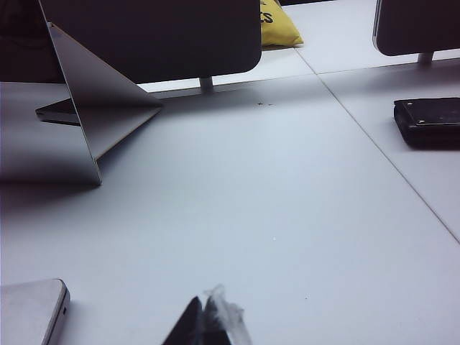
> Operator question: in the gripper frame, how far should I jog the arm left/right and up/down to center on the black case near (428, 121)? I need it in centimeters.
It's 22.7 centimeters to the right and 6.8 centimeters down in the gripper's frame.
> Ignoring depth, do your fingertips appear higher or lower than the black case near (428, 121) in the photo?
The fingertips are lower in the photo.
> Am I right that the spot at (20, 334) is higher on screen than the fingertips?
No.
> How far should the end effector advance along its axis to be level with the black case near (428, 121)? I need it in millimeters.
297 millimeters in the pointing direction.
